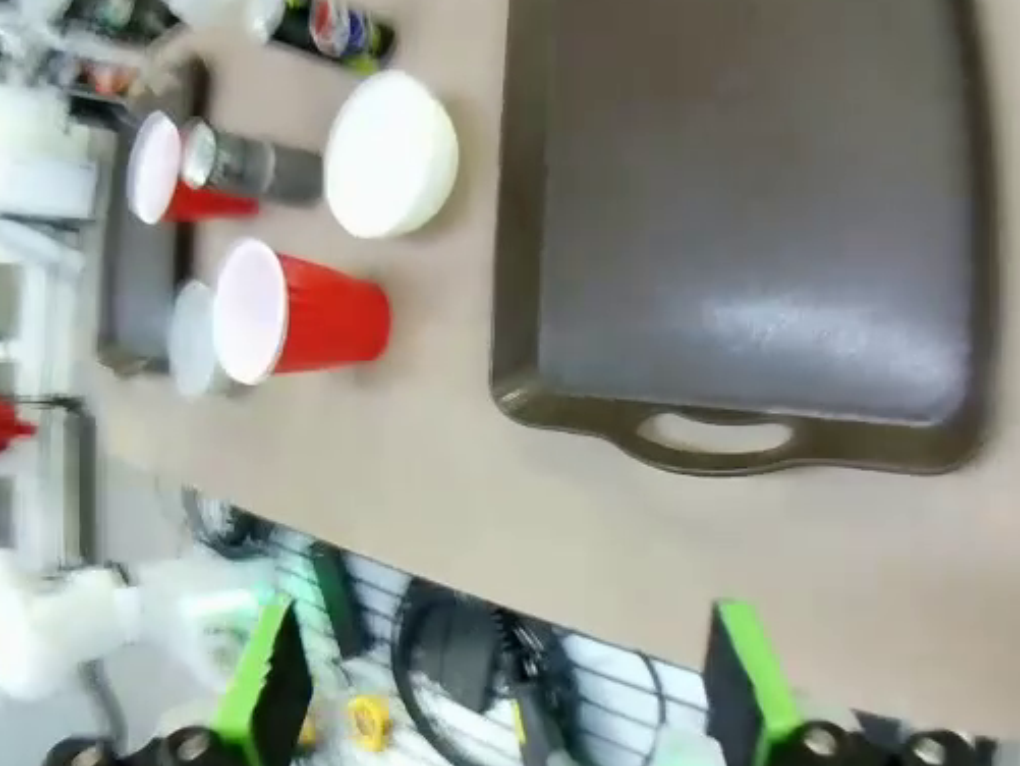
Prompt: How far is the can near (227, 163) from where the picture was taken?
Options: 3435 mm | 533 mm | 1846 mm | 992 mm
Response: 533 mm

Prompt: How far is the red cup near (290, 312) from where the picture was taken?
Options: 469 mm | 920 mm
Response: 469 mm

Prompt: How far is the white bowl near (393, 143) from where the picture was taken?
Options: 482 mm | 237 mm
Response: 482 mm

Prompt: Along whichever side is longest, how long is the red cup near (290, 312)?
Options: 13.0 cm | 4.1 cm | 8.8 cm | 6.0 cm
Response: 13.0 cm

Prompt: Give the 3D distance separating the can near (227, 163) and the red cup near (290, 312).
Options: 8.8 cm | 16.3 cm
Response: 16.3 cm

